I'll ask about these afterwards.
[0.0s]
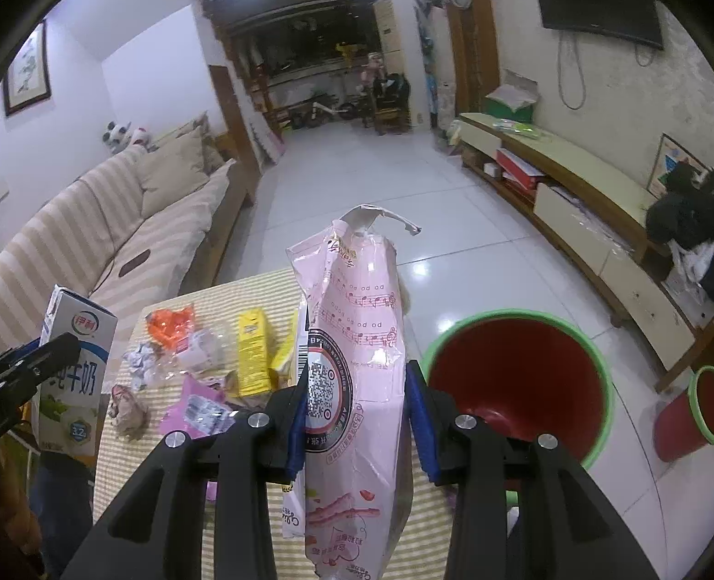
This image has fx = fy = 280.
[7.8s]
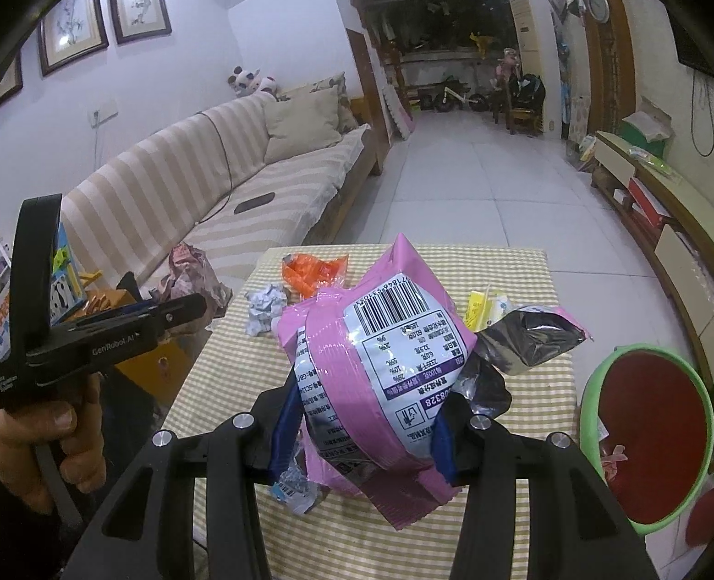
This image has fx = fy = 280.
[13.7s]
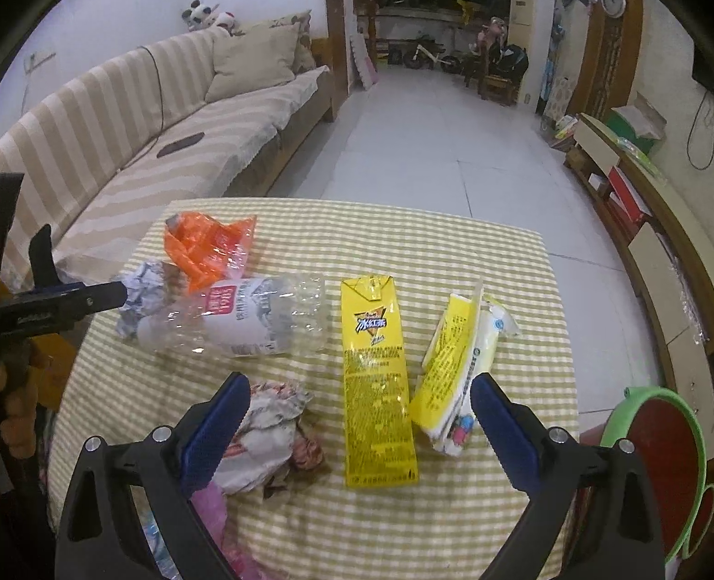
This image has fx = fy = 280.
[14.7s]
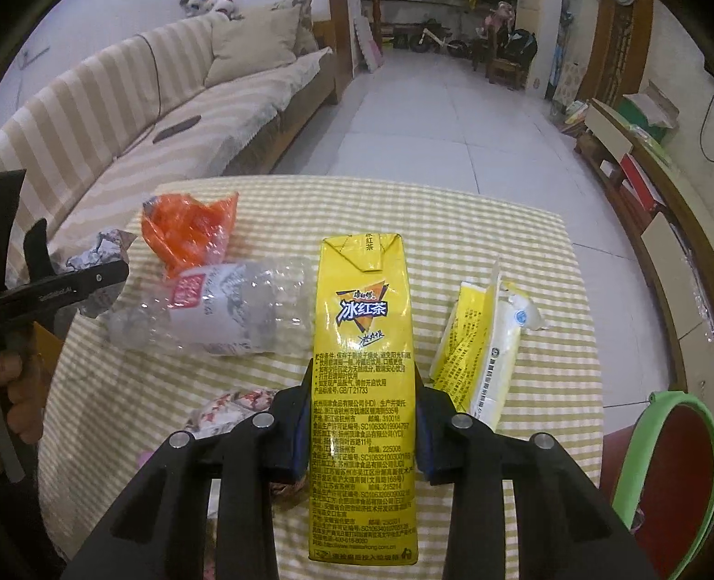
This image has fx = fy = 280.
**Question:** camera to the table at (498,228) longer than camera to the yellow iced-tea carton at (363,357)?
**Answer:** yes

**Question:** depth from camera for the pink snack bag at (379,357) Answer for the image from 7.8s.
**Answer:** 9.4cm

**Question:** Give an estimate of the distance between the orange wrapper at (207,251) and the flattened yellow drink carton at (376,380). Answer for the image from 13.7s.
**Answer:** 20.6cm

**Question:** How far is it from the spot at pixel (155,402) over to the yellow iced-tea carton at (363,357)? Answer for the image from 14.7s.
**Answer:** 18.2cm

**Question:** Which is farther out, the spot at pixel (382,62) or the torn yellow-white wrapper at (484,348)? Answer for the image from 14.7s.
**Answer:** the spot at pixel (382,62)

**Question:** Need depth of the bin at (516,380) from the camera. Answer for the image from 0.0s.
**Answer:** 37.9cm

